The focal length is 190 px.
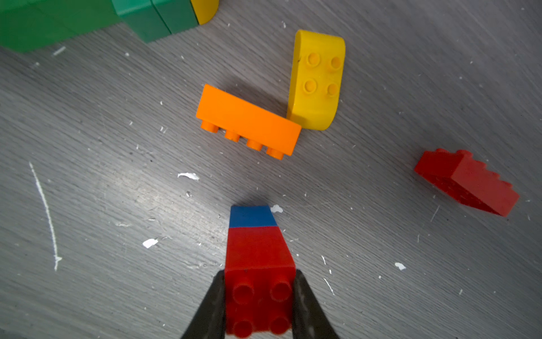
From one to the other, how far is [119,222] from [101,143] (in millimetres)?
55

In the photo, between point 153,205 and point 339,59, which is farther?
point 153,205

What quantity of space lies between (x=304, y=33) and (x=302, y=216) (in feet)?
0.405

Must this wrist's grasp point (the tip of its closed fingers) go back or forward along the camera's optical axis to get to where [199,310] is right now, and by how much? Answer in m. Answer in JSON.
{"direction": "back", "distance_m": 0.020}

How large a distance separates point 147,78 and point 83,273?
0.147 meters

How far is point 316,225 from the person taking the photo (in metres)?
0.162

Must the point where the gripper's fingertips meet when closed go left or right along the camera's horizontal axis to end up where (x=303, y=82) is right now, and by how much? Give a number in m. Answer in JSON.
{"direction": "right", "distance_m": 0.026}

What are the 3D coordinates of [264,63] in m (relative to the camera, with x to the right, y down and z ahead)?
(0.002, -0.073, 0.137)

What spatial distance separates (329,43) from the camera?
0.397 feet

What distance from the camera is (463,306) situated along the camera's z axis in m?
0.196

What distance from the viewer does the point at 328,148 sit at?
15.3 cm

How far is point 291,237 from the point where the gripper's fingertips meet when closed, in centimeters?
7.1

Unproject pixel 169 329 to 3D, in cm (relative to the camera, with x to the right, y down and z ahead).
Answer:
(-7.9, 12.6, 16.2)

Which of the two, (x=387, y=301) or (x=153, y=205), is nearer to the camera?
(x=153, y=205)

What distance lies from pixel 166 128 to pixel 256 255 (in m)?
0.104

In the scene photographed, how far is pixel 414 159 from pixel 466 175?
0.033 metres

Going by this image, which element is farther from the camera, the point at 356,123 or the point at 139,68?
the point at 356,123

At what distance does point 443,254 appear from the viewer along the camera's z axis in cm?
18.2

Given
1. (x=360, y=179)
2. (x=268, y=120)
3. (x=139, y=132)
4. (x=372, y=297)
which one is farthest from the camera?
(x=372, y=297)

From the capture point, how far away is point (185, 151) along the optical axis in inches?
5.54

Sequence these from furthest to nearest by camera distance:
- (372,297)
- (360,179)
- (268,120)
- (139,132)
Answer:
1. (372,297)
2. (360,179)
3. (139,132)
4. (268,120)

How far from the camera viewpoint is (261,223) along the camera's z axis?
12.6cm

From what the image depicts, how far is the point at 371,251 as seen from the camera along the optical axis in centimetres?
17.2

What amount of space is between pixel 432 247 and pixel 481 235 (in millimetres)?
52

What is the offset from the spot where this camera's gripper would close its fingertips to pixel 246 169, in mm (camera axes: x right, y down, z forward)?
(-12, -51, 53)

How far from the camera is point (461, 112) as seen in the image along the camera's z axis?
16.1 cm

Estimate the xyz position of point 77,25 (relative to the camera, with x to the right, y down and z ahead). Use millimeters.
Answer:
(-112, -83, 115)
